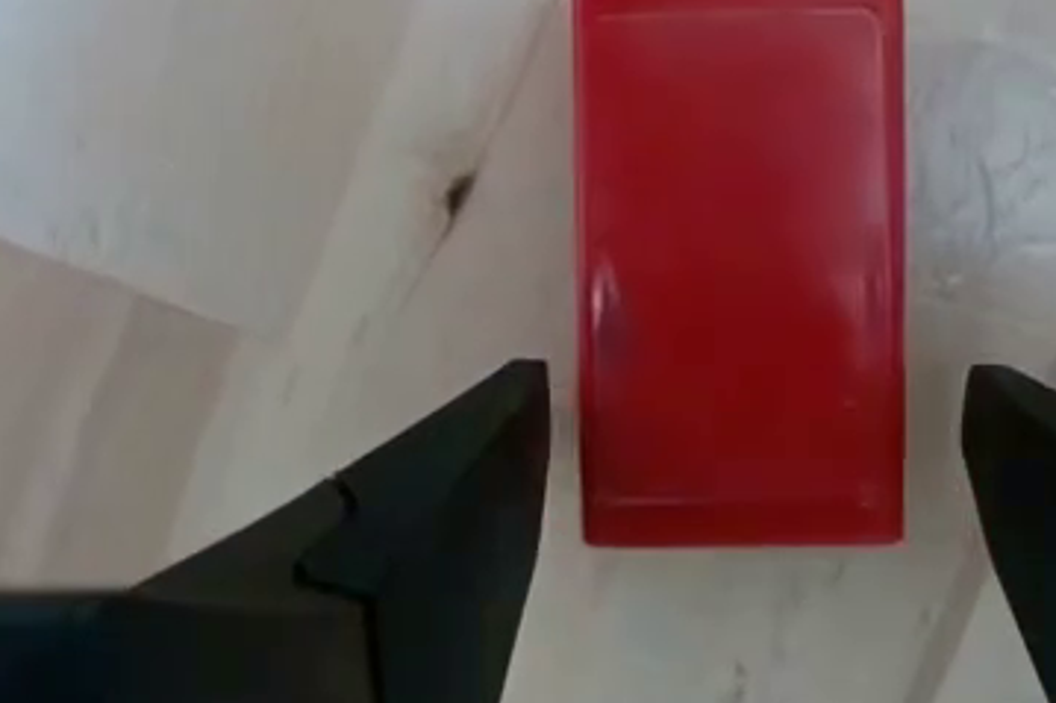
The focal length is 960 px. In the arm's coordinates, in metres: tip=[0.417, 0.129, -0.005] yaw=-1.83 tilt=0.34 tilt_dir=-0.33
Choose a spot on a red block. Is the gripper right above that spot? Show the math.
Red block: at (739, 251)
Going straight down, the gripper lands at: (763, 403)
Error right in the image ≈ -0.004 m
Error up in the image ≈ 0.018 m
Image right, in the arm's axes = (cos(yaw), sin(yaw)) = (cos(-1.83), sin(-1.83)) = (-0.256, -0.967)
Image up, in the arm's axes = (-sin(yaw), cos(yaw)) = (0.967, -0.256)
Move = error right × image right + error up × image up = -0.004 × (-0.256, -0.967) + 0.018 × (0.967, -0.256) = (0.018, -0.001) m
New position = tip + move = (0.417, 0.129) + (0.018, -0.001) = (0.435, 0.128) m
Distance to move = √(0.018² + (-0.001)²) = 0.018 m
Lined up (within 0.02 m)? 0.018 < 0.02, so yes
